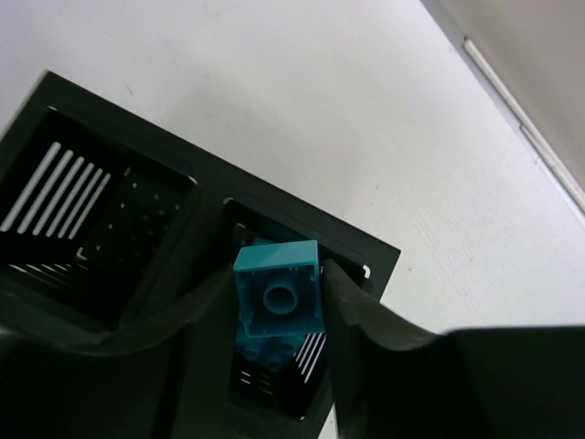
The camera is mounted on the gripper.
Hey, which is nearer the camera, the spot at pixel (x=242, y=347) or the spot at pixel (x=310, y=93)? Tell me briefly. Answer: Pretty sure it's the spot at pixel (x=242, y=347).
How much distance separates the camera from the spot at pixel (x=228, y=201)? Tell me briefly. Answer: Depth: 167 mm.
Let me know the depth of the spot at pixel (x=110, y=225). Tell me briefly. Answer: 262 mm, roughly.
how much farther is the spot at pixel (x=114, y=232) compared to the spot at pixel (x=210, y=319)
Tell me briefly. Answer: Roughly 166 mm farther from the camera.
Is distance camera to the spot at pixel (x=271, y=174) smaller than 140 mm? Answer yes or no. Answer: no
